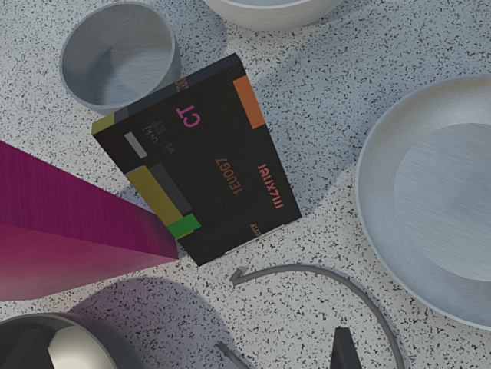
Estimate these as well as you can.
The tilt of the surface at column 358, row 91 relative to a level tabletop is 0 deg.
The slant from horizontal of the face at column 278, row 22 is 80 deg.
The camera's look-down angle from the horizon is 72 deg.
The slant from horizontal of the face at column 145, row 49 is 0 deg.
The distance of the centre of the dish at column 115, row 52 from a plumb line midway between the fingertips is 22.8 centimetres.
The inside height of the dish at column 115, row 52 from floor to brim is 3.3 centimetres.
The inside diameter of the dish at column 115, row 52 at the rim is 9.5 centimetres.
